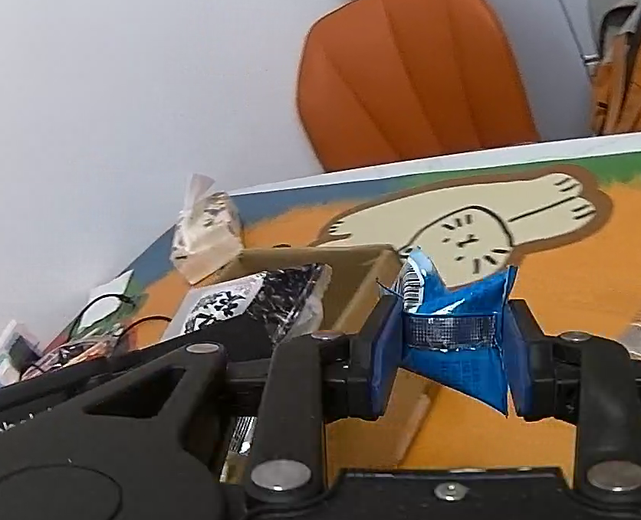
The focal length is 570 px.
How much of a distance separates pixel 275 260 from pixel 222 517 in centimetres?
35.9

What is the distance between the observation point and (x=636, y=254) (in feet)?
1.142

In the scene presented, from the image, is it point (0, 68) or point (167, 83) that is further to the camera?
point (167, 83)

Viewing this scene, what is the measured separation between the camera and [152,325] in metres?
0.701

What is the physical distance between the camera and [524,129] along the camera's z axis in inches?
40.55

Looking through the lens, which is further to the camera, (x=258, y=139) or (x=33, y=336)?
(x=258, y=139)

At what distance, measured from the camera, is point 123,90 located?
3.163 feet

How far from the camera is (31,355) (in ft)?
2.435

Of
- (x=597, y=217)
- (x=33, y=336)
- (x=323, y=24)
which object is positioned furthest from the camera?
(x=323, y=24)

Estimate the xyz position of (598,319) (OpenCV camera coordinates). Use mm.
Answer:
(170, 42, 327)

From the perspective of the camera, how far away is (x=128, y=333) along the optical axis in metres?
0.723

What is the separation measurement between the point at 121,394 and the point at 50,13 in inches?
39.24

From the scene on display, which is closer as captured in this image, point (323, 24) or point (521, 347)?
point (521, 347)

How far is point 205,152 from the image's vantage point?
3.532 ft

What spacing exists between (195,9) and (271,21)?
0.181 m

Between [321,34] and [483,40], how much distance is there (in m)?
0.370

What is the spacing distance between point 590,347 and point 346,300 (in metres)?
0.301

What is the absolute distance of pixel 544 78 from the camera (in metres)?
1.090

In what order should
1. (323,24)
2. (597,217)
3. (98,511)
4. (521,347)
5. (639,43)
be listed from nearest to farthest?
1. (98,511)
2. (521,347)
3. (597,217)
4. (639,43)
5. (323,24)

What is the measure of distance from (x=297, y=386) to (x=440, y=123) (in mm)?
1139

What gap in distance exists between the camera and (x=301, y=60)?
1194 millimetres

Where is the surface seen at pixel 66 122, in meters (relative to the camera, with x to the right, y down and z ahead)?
(-0.449, -0.214, 0.904)

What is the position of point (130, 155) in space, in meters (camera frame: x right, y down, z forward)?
(-0.347, -0.174, 0.984)
